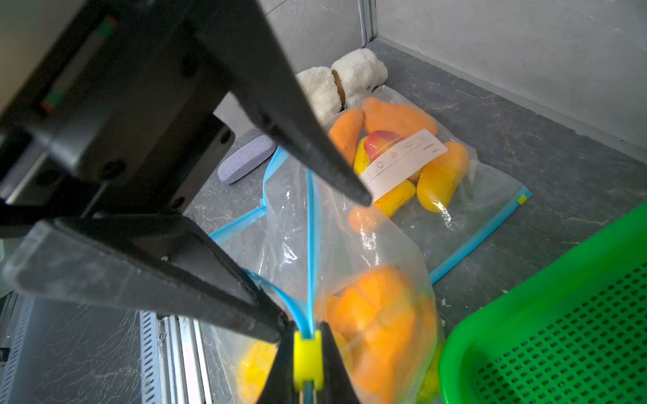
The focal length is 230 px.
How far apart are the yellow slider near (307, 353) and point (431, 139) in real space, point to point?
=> about 14.6 inches
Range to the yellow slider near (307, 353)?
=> about 2.9 inches
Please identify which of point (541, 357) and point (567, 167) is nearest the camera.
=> point (541, 357)
